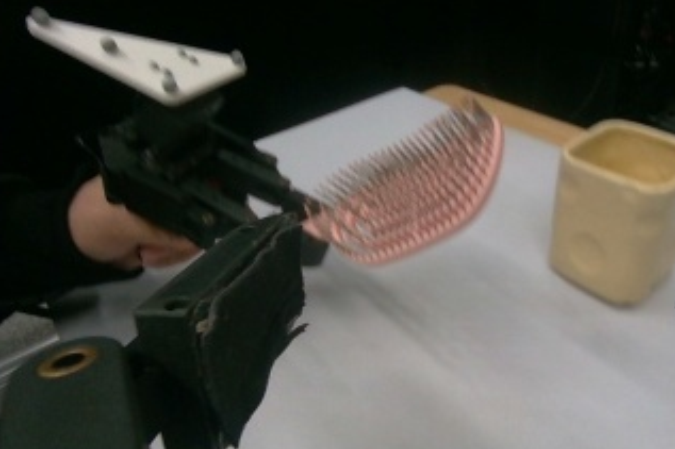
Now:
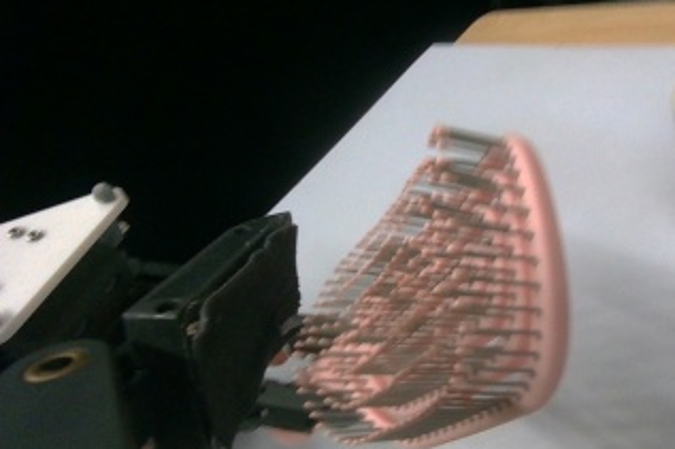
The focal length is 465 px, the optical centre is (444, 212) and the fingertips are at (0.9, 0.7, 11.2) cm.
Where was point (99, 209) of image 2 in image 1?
[231, 65]
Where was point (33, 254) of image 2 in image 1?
[191, 69]
